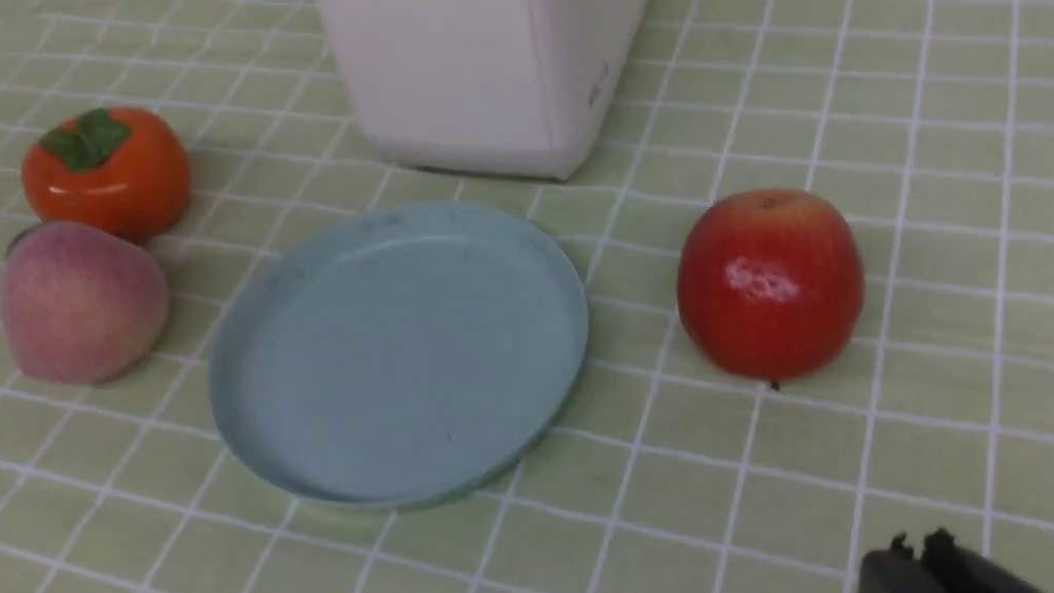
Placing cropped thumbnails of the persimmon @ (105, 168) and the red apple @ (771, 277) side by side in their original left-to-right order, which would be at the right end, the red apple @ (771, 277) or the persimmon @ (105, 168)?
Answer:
The red apple.
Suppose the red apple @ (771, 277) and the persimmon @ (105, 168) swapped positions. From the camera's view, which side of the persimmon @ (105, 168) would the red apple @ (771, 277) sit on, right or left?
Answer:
Left.
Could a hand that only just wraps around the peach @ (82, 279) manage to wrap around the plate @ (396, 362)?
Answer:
No.
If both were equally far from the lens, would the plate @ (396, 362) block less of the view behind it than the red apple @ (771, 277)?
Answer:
No.
